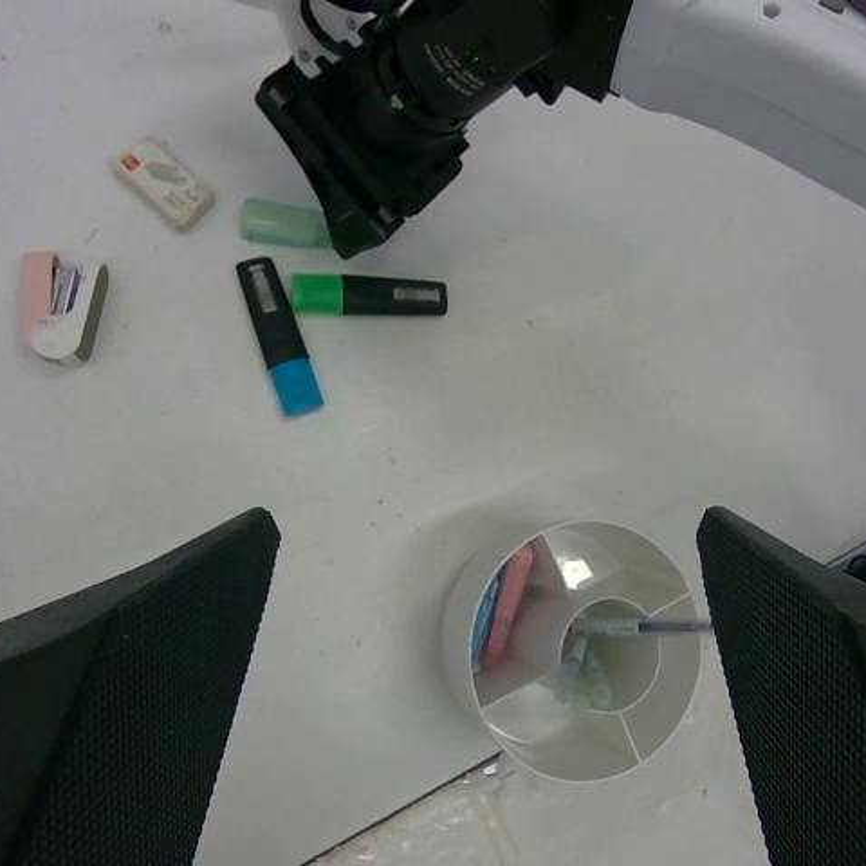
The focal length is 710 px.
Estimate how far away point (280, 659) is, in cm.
43.8
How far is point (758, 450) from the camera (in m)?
0.578
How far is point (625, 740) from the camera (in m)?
0.427
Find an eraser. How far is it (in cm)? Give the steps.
Location: (148, 166)
Endpoints: (129, 148), (200, 214)
Span in pixels = √((200 − 129)² + (214 − 148)²) = 97 px
Real span ≈ 5.7 cm
Distance from the camera = focal length × real span ÷ span in pixels = 710 × 5.7 ÷ 97 = 41.7 cm
